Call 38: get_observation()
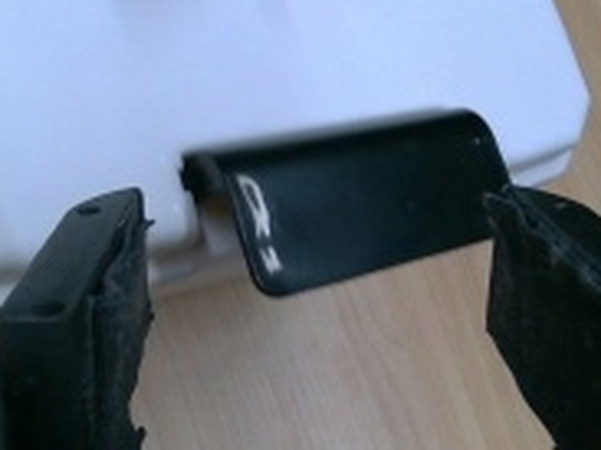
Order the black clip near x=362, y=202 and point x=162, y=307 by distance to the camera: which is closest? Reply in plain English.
Pretty sure it's the black clip near x=362, y=202.
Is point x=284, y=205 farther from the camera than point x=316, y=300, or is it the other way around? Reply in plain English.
It would be point x=316, y=300.
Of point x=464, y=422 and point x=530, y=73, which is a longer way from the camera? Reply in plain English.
Point x=464, y=422, by depth.
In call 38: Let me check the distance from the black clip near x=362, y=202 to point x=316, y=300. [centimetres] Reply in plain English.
The distance is about 16.9 centimeters.
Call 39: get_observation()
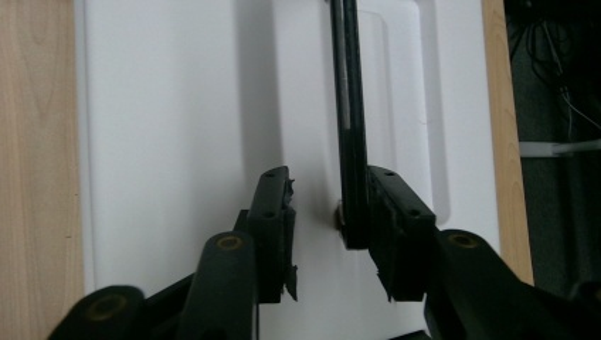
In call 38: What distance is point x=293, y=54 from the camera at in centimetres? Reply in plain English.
About 15.9 centimeters.
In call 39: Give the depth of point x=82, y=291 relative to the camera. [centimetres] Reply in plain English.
It's about 20.8 centimeters away.
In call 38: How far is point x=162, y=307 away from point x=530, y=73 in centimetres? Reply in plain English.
Somewhere around 16.2 centimeters.
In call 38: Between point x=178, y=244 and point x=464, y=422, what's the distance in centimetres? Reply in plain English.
The distance is about 22.1 centimeters.
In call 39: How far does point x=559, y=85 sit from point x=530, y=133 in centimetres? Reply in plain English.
Around 28.1 centimeters.
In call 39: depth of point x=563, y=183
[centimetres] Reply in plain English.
Estimated at 141.1 centimeters.
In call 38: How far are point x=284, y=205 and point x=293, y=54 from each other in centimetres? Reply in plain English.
About 4.2 centimeters apart.
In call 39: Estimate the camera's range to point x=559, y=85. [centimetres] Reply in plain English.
Roughly 138.8 centimeters.
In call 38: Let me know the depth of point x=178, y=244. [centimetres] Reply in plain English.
I'd say 13.9 centimeters.
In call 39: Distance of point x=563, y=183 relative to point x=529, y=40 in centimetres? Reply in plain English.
It comes to 67.3 centimeters.
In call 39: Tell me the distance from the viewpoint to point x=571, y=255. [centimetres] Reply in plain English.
140.9 centimeters or so.
